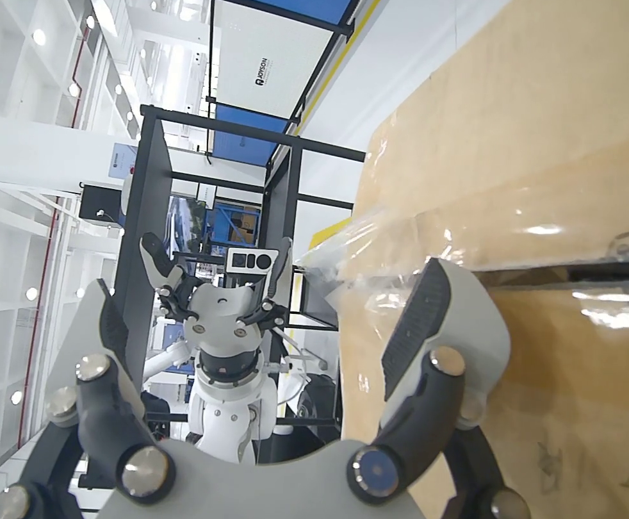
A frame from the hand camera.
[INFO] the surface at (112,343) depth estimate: 0.088 meters
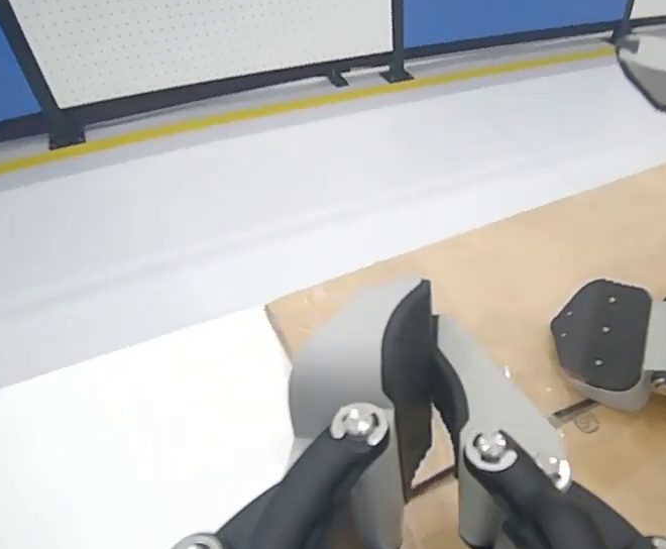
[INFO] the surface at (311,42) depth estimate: 2.312 meters
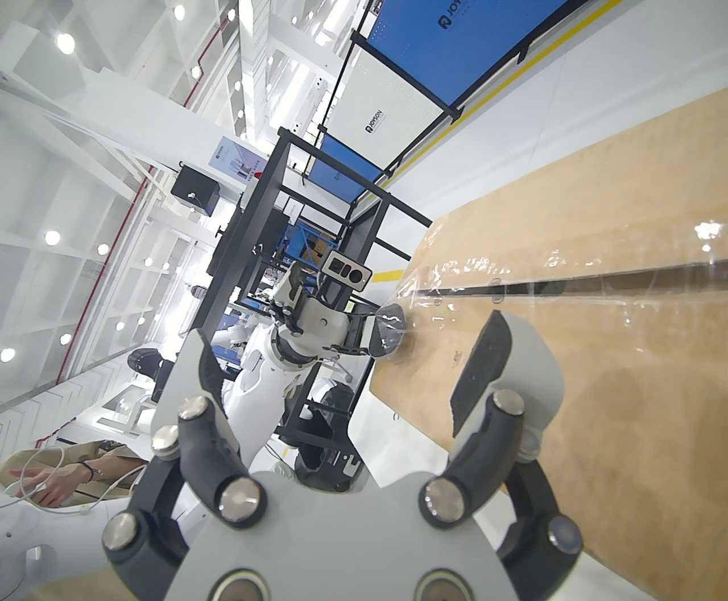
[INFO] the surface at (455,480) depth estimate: 0.063 meters
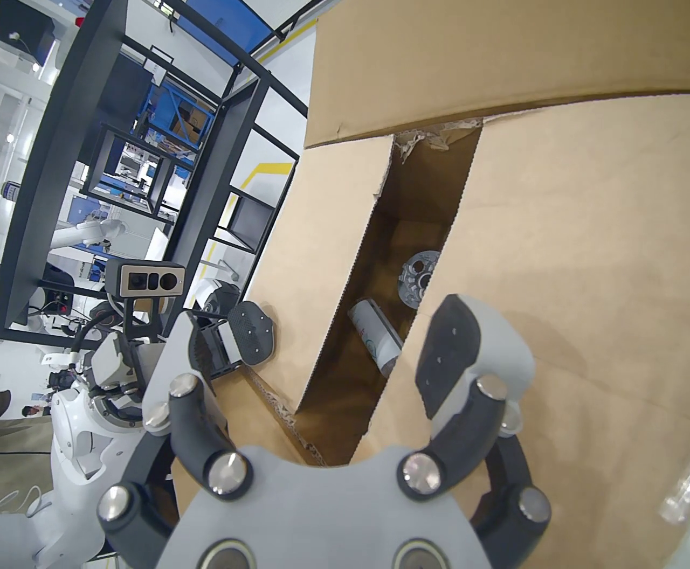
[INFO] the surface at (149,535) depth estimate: 0.061 meters
